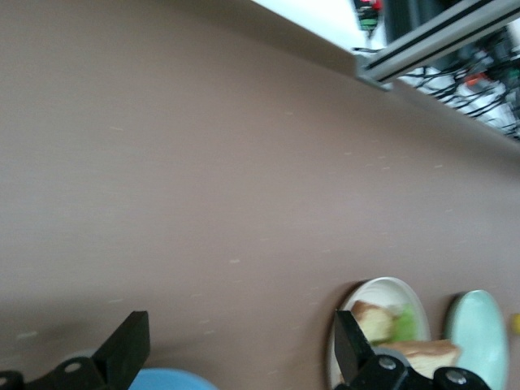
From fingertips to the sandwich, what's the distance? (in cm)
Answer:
Something like 29.6 centimetres.
